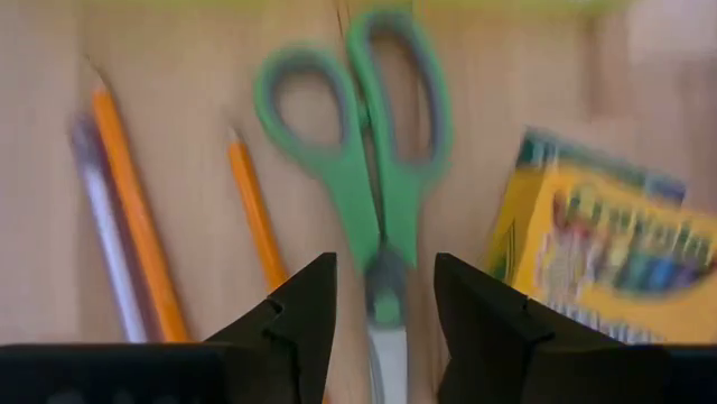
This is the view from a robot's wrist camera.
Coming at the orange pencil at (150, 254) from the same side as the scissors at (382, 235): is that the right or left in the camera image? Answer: Right.
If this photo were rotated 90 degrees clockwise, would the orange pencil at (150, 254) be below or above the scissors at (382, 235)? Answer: Above.
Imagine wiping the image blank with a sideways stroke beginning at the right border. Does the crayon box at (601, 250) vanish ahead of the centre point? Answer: Yes.
